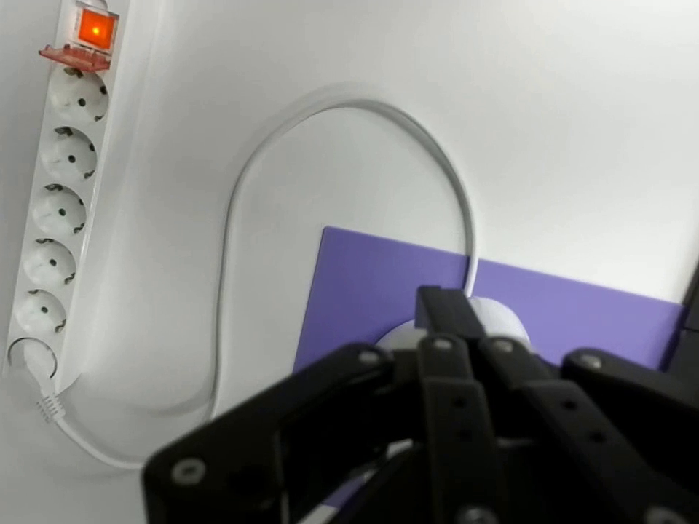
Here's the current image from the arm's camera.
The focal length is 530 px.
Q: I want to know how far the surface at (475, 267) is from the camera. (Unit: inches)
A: I'd say 16.5 in.
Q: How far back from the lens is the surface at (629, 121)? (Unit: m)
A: It's about 0.389 m away.
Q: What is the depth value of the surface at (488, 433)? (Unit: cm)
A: It's 9.0 cm away.
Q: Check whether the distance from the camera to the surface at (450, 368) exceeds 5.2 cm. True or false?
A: true
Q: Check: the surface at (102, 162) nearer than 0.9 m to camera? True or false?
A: true
